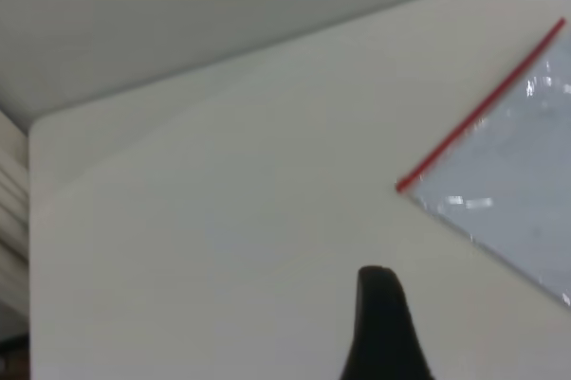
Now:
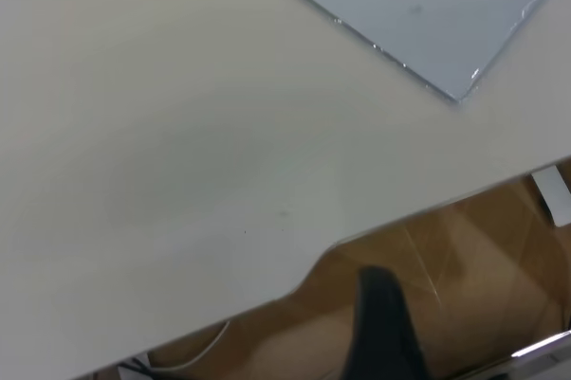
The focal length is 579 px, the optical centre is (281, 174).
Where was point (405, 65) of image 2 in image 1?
[528, 276]
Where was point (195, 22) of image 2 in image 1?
[356, 238]
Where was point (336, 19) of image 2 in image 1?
[469, 237]
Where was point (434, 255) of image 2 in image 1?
out of view
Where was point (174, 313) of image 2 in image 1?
out of view
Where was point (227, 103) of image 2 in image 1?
hidden
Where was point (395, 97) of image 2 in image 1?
[520, 302]
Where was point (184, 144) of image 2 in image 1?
[349, 336]
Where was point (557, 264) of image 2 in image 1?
out of view
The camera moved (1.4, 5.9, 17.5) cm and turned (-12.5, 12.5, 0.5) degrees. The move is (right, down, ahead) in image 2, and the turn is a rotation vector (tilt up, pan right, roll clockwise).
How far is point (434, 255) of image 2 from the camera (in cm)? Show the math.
Same point in image 1: out of view, so can't triangulate
Depth: about 140.5 cm
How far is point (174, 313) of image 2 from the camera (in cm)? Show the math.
Same point in image 1: out of view, so can't triangulate
Depth: about 44.3 cm
